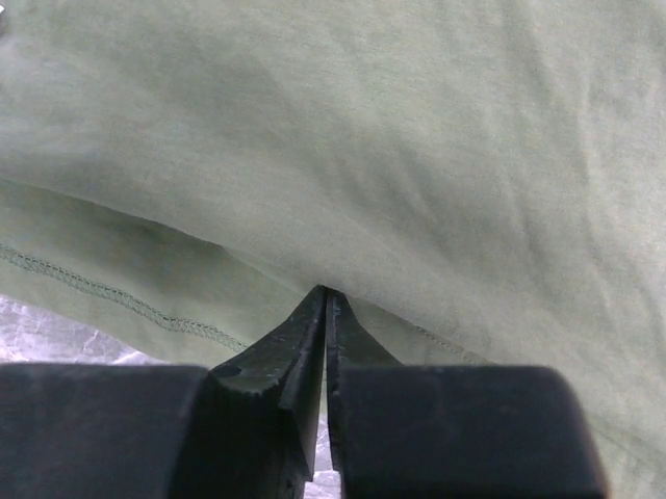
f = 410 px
The fingertips would come level with the cloth seen at [444, 161] after a forward move of 1.1 inches.
The arm's lateral step to align the jaws with the cloth seen at [444, 161] is 1.5 inches right.
